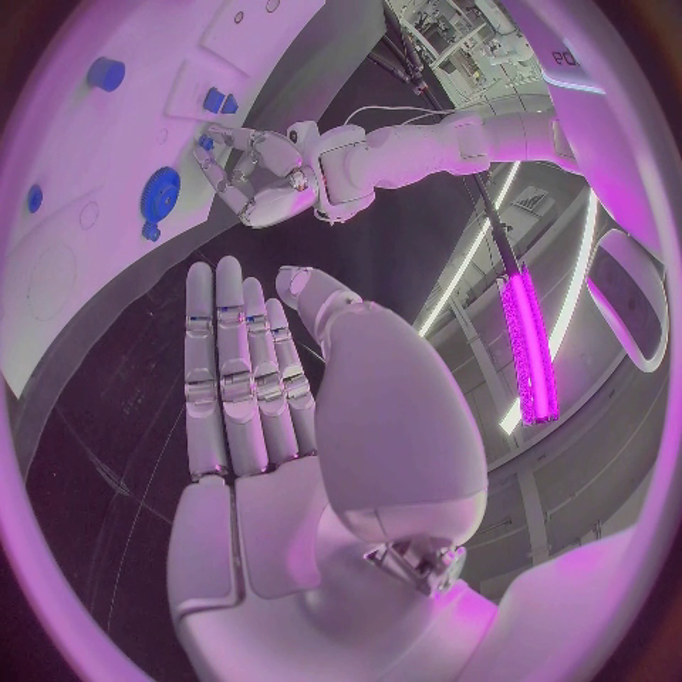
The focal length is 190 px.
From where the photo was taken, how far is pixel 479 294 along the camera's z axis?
2234 millimetres

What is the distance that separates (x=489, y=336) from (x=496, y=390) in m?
0.71

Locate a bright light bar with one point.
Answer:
(523, 343)

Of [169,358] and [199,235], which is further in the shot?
[169,358]

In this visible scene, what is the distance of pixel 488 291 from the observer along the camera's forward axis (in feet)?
6.93

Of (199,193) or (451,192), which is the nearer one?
(199,193)

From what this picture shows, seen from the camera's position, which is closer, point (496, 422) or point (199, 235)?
point (199, 235)

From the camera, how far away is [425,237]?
100.1cm

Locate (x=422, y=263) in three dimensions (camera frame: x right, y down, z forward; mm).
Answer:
(540, -375, 1062)

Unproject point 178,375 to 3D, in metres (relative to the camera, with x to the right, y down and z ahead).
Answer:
(-0.629, 0.115, 0.621)

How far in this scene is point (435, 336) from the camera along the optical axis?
104.10 inches

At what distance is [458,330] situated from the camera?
2304 mm

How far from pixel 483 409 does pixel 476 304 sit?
1146mm

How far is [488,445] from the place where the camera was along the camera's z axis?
1.50 meters

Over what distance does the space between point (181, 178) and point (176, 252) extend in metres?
0.14

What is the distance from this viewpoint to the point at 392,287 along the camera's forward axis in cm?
110.1

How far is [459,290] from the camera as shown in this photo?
254.6 cm

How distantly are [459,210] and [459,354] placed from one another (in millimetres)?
1612
